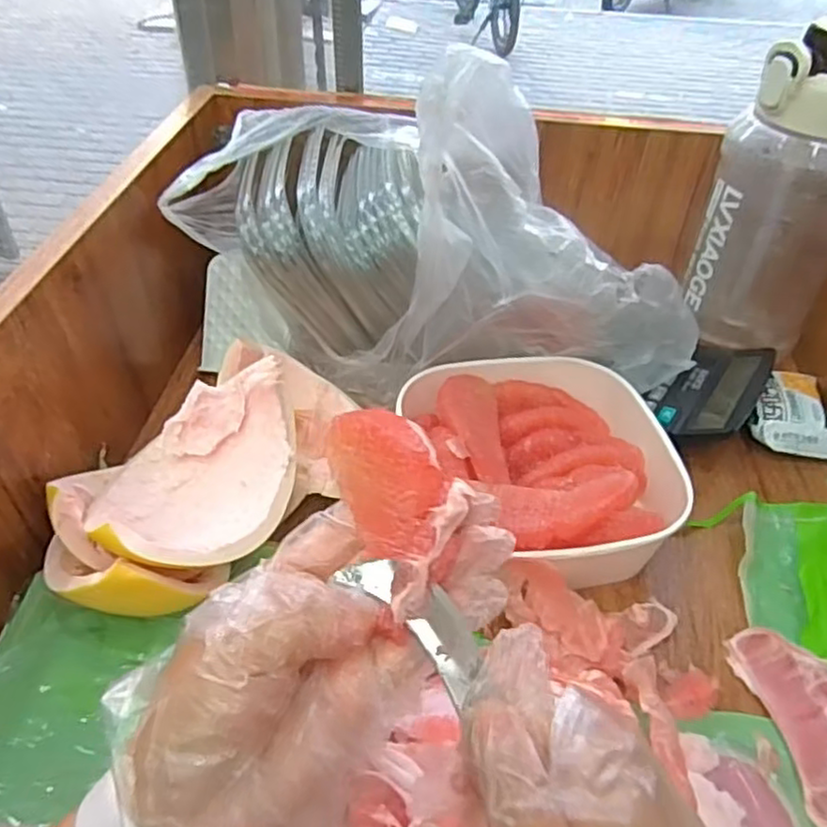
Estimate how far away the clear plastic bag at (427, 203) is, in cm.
45.7
